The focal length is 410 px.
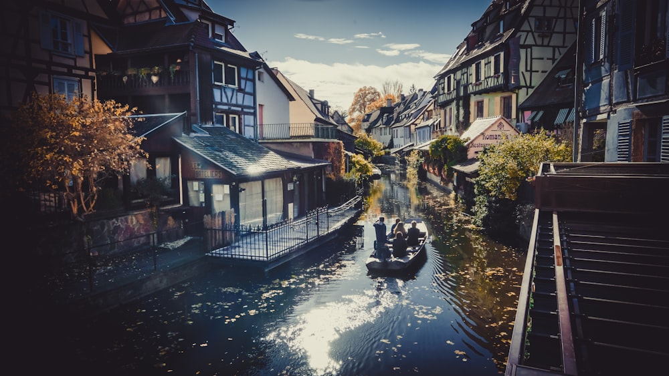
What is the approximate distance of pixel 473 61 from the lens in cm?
3734

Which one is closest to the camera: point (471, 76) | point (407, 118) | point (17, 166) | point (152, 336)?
point (152, 336)

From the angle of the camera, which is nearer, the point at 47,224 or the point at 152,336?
the point at 152,336

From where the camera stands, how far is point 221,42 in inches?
1008

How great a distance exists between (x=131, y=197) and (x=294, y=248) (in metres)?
7.02

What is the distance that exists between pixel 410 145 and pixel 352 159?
28878 millimetres

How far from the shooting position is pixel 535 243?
5887 millimetres

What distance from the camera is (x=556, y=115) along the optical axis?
87.2 ft

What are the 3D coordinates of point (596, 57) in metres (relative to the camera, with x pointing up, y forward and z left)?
(4.49, 13.95, -9.02)

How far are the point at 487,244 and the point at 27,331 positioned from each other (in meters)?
17.0

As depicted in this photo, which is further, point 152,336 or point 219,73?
point 219,73

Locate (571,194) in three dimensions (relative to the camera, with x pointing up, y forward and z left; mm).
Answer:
(-109, 7340, -4296)

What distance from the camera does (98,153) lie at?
13617 mm

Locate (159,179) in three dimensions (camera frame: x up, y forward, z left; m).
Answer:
(0.38, 17.55, 7.58)

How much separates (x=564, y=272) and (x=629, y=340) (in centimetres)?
136

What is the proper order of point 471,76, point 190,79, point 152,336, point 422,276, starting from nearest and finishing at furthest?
point 152,336 < point 422,276 < point 190,79 < point 471,76

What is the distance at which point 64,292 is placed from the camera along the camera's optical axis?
1140 centimetres

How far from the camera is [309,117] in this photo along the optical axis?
125 feet

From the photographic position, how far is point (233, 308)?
12.1m

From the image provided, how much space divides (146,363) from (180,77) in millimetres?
17247

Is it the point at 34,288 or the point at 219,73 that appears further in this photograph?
the point at 219,73

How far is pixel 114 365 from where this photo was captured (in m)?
8.98

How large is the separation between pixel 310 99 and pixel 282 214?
2635 cm
